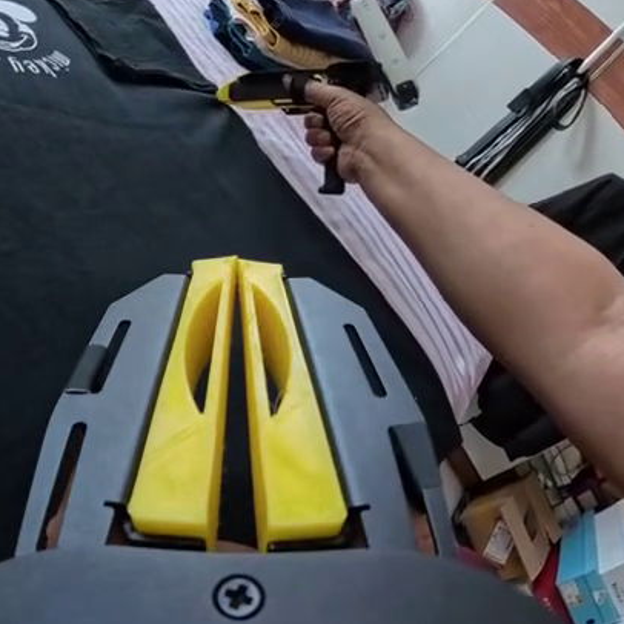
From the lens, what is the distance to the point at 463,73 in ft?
4.21

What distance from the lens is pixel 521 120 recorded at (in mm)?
1198

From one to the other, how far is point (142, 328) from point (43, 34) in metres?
0.34

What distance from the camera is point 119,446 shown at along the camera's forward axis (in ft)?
0.22

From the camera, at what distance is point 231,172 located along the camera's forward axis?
35.2 cm

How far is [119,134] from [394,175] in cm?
21.4

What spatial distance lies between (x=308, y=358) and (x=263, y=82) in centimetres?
38.0

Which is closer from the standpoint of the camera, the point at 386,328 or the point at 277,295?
the point at 277,295

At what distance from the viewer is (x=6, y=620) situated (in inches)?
1.50

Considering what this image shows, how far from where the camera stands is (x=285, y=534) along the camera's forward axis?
6.5 centimetres

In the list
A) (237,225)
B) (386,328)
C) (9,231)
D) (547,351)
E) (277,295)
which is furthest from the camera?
(386,328)

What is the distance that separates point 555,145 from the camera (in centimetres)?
119.1

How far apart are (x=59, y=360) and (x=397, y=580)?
15.2cm

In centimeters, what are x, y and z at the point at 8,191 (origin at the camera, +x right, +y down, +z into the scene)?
(-14.8, -5.8, 17.2)

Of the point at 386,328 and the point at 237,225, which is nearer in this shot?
the point at 237,225

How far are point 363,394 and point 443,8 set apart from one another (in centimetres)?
166.0

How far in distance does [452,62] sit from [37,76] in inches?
56.50

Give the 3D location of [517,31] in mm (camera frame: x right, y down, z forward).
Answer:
(724, -878, 1172)

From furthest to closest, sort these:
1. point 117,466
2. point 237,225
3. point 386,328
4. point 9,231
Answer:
1. point 386,328
2. point 237,225
3. point 9,231
4. point 117,466

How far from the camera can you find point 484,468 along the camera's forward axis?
146.9 cm

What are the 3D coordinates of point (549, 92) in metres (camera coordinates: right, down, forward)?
(0.758, -0.629, 1.131)

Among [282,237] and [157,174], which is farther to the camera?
[282,237]

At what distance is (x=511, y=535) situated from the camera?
1.26 metres
